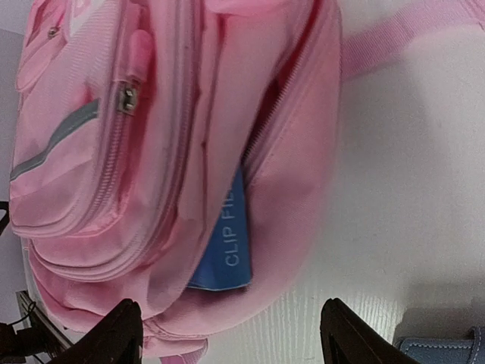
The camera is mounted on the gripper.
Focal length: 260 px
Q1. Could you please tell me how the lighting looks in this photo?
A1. The lighting is rather dim, with soft shadows on the pale surface.

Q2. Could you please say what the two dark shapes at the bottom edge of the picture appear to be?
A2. They appear to be the dark fingertips of the gripper.

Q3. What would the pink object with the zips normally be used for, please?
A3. Carrying and storing belongings.

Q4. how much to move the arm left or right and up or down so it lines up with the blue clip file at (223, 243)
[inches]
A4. left 0.3 / up 0.1

